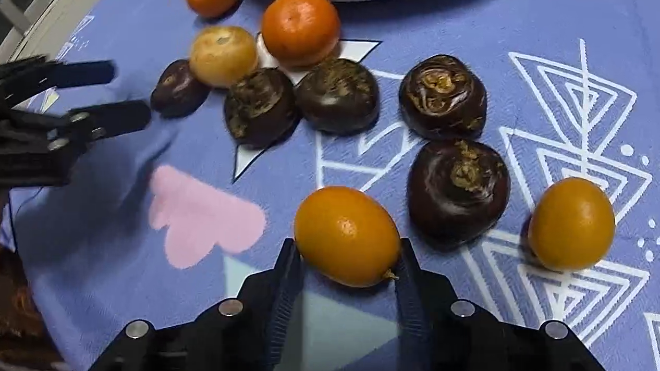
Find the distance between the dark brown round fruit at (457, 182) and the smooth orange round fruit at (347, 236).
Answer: 4.8 centimeters
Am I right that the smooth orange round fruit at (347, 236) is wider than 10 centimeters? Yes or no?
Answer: no
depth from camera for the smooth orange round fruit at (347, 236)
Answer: About 10.1 centimeters from the camera.
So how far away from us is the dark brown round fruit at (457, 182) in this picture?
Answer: About 11.8 centimeters from the camera.
